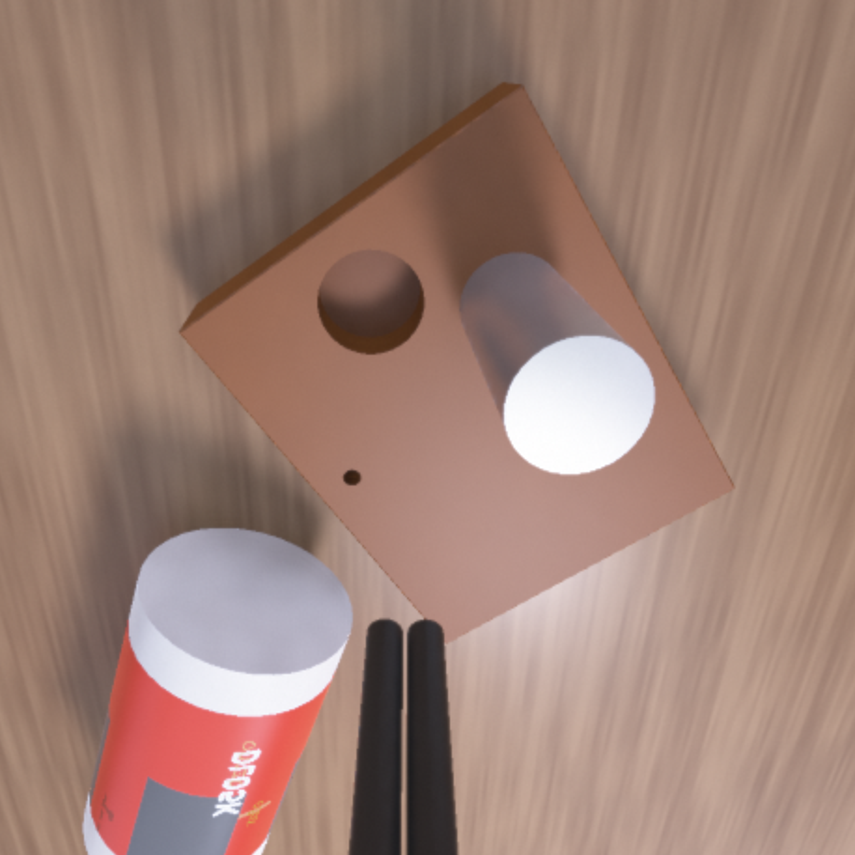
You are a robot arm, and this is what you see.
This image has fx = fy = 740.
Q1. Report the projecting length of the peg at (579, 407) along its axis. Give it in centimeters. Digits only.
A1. 6.2

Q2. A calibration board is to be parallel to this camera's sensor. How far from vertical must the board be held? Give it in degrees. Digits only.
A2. 64

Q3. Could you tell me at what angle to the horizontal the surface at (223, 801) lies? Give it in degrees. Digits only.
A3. 15

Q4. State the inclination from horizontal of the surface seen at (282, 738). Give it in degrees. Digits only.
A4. 38

